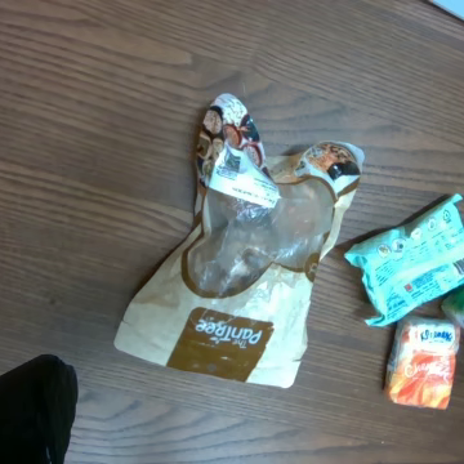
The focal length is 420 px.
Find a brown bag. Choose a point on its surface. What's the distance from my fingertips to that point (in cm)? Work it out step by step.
Where the fingertips would meet: pixel (265, 381), depth ≈ 9.5 cm
Brown bag: pixel (218, 309), depth ≈ 31.3 cm
Forward = object depth - fingertip depth = 31.3 - 9.5 = 21.8 cm
Right of the fingertips ≈ -3.8 cm
Down from the fingertips ≈ 2.4 cm
Total distance = √(forward² + right² + down²) = √(21.8² + (-3.8)² + 2.4²) = 22.3 cm
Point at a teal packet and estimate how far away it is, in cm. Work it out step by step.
Position in the image: (415, 259)
Edges: (397, 226), (433, 298)
Apparent size = √((433 - 397)² + (298 - 226)²) = 80 px
Actual size ≈ 6.9 cm
Distance from the camera = focal length · actual size / apparent size = 420 · 6.9 / 80 = 36.2 cm
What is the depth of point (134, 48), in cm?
32.6
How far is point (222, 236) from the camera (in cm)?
31.3
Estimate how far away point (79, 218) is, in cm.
32.8
